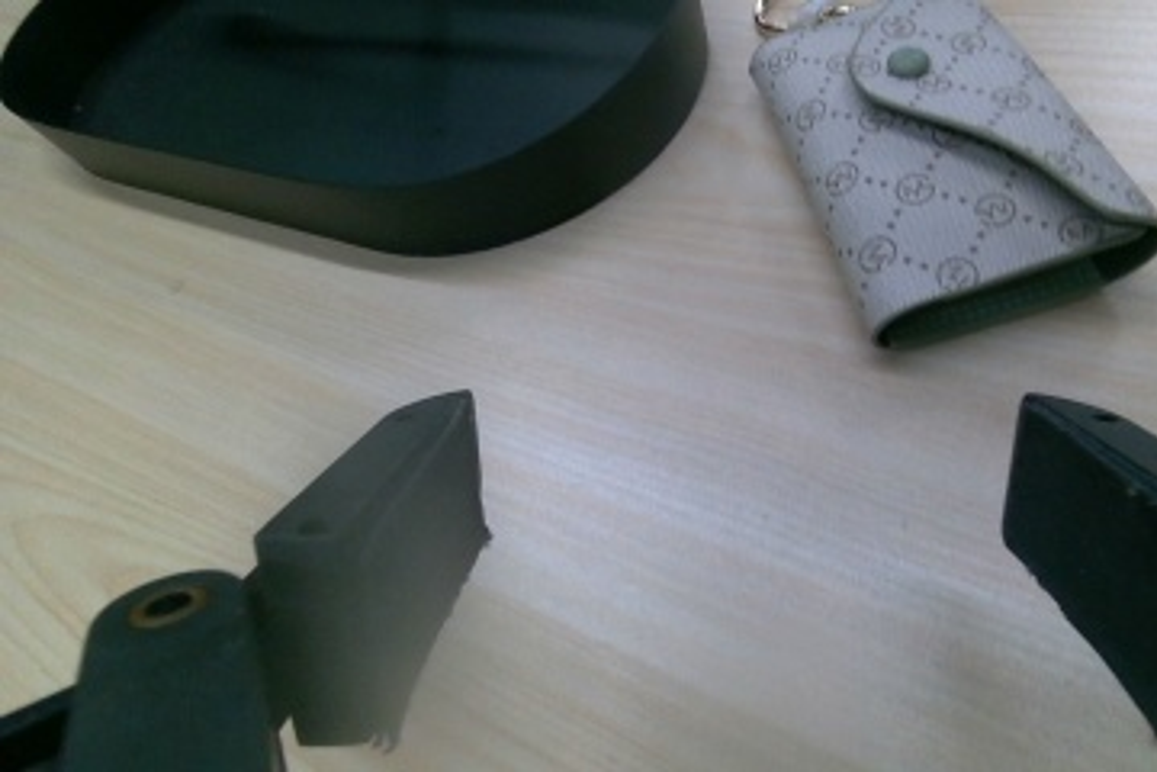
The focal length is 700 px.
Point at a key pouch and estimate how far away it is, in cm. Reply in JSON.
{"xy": [949, 172], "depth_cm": 15.7}
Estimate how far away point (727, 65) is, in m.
0.224
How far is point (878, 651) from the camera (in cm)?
13.2
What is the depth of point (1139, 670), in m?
0.073
